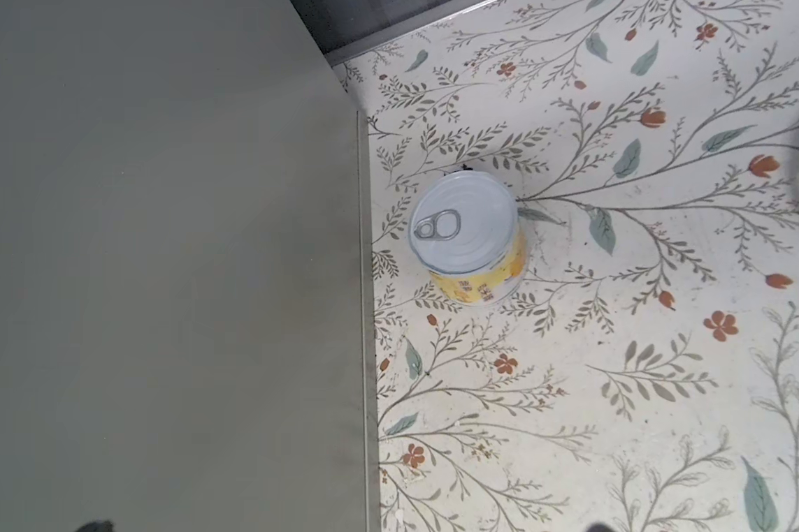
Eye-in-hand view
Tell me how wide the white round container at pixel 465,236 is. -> 6.9 centimeters
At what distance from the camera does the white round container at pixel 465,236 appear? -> 31.7 centimeters
